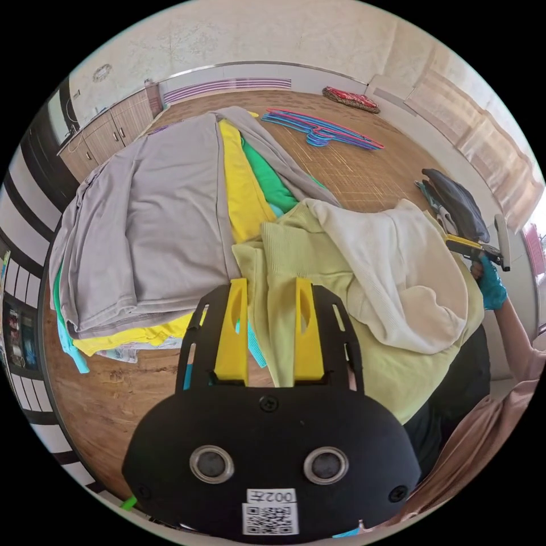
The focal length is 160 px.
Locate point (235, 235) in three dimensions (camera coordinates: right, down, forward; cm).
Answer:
(-5.6, -5.9, 21.5)

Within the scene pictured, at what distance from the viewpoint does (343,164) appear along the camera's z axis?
1.213 feet

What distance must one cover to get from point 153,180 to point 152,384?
0.94 m

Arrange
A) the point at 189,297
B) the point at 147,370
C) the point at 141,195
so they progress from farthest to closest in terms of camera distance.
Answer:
the point at 147,370
the point at 141,195
the point at 189,297

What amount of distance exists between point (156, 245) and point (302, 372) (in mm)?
238

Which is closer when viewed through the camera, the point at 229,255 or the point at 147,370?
the point at 229,255

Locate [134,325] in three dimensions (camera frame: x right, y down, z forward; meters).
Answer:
(-0.220, 0.074, 0.186)

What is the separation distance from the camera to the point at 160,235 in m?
0.20

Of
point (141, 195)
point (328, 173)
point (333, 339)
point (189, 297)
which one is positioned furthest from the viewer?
point (328, 173)

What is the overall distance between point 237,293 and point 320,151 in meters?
0.51

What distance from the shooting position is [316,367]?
6.4cm

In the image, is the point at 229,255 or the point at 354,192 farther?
the point at 354,192

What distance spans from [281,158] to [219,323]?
1.163 feet

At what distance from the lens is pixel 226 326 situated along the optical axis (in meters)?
0.08

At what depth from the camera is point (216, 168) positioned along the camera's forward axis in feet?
0.75

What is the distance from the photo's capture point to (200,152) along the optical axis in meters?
0.24

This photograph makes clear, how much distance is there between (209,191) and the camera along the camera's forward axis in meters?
0.22

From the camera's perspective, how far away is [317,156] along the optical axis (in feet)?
1.21

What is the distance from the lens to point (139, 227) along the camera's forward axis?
0.631 ft

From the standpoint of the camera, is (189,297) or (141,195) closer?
(189,297)

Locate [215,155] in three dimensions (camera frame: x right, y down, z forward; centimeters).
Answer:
(-11.3, -22.7, 23.6)

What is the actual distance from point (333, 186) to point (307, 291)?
32.4 centimetres

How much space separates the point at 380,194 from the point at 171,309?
1.642 ft
